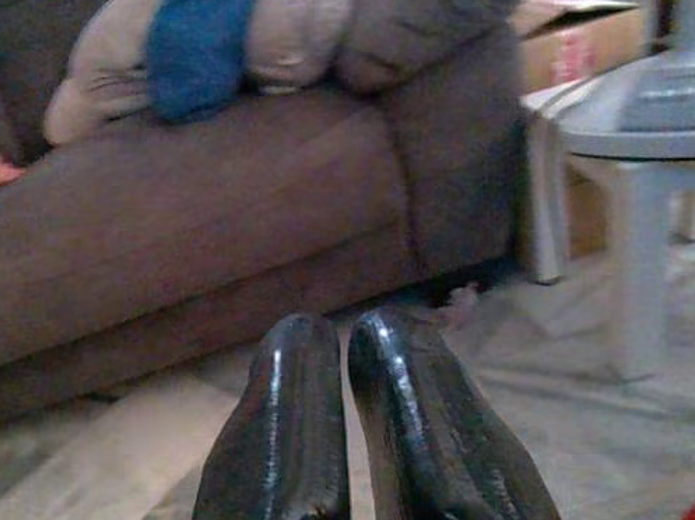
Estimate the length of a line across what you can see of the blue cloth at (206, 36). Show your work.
Real span ≈ 14.6 cm
Opposite edges: (153, 22), (244, 47)
Span in the image = √((244 − 153)² + (47 − 22)²) = 94 px
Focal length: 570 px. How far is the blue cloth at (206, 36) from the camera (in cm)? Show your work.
Distance = focal length × real span ÷ span in the image = 570 × 14.6 ÷ 94 = 88.5 cm
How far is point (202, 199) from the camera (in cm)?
85.1
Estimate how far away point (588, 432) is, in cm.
78.6
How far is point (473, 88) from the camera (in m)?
0.853
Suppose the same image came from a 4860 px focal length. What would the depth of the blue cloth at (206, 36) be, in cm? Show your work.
Distance = focal length × real span ÷ span in the image = 4860 × 14.6 ÷ 94 = 754.9 cm
